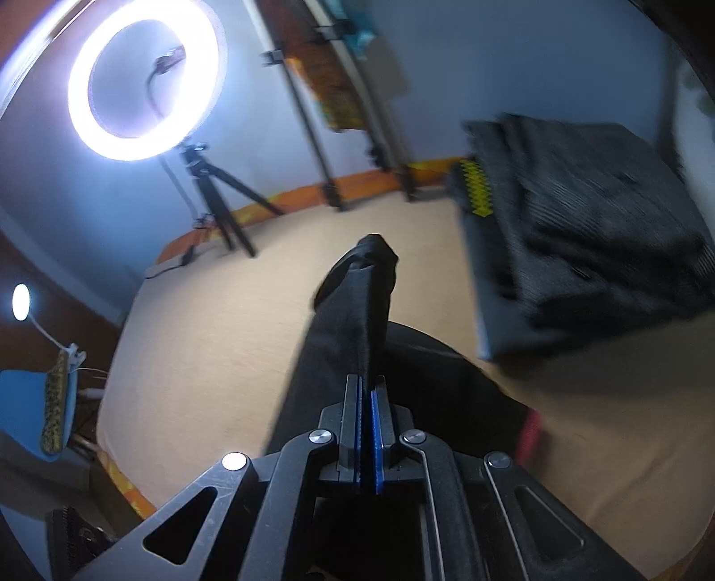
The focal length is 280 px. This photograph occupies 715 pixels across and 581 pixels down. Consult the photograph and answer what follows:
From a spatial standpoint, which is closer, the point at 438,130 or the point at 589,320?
the point at 589,320

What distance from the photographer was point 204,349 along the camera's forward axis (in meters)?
0.347

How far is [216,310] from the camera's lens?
0.380 metres

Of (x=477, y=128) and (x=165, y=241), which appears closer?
(x=477, y=128)

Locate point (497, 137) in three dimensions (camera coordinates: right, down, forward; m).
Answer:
(0.134, -0.162, 0.203)

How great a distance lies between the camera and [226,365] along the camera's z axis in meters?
0.316

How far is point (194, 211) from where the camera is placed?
543mm

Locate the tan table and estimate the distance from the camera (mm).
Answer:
(224, 322), 359 mm

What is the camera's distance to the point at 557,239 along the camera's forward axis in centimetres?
13.2

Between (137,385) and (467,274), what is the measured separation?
0.557 metres

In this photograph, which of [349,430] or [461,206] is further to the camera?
[461,206]

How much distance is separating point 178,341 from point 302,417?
35.8 cm

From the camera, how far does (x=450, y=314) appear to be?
0.252m

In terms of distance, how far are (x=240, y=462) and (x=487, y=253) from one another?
21.3cm

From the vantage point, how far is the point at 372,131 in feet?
1.131

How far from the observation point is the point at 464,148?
1.186 ft

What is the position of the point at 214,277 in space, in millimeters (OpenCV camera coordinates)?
(-247, -50, 428)

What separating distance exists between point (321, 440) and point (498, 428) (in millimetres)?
148
